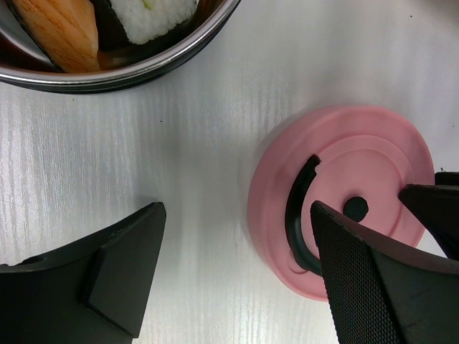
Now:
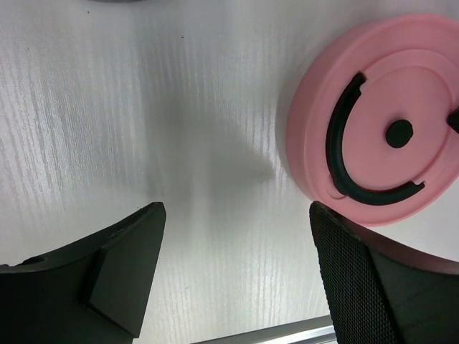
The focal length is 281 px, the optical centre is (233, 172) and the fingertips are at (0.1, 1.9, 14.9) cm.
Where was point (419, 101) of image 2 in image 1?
[372, 179]
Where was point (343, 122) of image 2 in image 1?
[300, 201]
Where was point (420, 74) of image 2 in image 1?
[372, 156]
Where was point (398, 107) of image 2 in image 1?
[353, 185]
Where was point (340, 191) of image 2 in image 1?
[301, 266]
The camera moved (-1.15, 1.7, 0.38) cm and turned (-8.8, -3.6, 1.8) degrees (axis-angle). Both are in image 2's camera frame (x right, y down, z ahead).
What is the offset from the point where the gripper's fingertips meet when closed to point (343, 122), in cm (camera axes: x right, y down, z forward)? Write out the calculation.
Match in image 1: (300, 201)
Lens distortion: small
With the camera's turn undone = (300, 201) rotated by (8.8, 3.6, -1.8) degrees = (319, 155)
Shift in y = 155 − 122 = 33 px
Pixels from centre = 155 − 172 = -17 px
Depth = (focal length × move down − pixels from centre × move ahead) / shift = (281 × 1.7 − (-17) × 0.38) / 33 = (477.7 − (-6.46)) / 33 = 484.16 / 33 = 14.7 cm
Right of the camera = (x − centre x) × depth / focal length = (343 − 233) × 14.7 / 281 = 5.8 cm
Down from the camera = (y − centre y) × depth / focal length = (122 − 172) × 14.7 / 281 = -2.6 cm
From the fingertips = (right, down, depth) − fingertips = (5.8, -2.6, 14.7) − (0.1, 1.9, 14.9) = (5.7, -4.5, -0.2) cm
Between the fingers? no
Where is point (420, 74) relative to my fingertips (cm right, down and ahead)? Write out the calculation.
Match in image 1: (372, 156)
Lens distortion: small
With the camera's turn undone = (372, 156) rotated by (8.8, 3.6, -1.8) degrees = (397, 106)
Shift in y = 106 − 74 = 32 px
Pixels from centre = 106 − 172 = -66 px
Depth = (focal length × move down − pixels from centre × move ahead) / shift = (281 × 1.7 − (-66) × 0.38) / 32 = (477.7 − (-25.08)) / 32 = 502.78 / 32 = 15.7 cm
Right of the camera ≈ 10.6 cm
Down from the camera ≈ -5.6 cm
From the fingertips = (right, down, depth) − fingertips = (10.6, -5.6, 15.7) − (0.1, 1.9, 14.9) = (10.5, -7.5, 0.8) cm
Between the fingers? no
